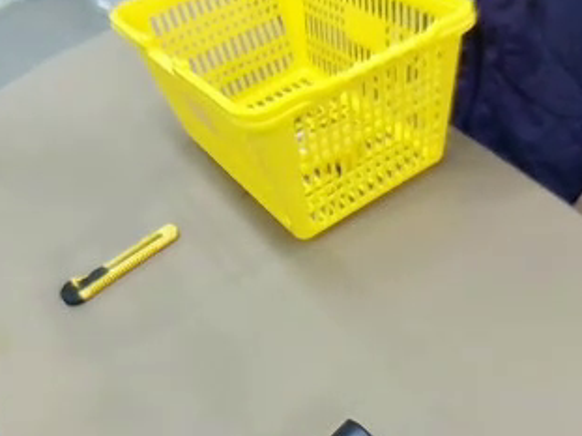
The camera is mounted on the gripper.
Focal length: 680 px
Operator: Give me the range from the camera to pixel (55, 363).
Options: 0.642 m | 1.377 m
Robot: 0.642 m
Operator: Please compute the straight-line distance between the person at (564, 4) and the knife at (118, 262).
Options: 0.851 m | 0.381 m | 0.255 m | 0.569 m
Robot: 0.569 m
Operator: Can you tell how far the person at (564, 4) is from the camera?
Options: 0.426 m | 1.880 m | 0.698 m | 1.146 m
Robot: 0.698 m
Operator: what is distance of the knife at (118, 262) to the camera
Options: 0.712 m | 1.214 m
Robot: 0.712 m
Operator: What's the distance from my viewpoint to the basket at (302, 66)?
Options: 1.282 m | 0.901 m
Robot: 0.901 m
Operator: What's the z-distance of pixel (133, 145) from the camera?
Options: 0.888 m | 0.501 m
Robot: 0.888 m
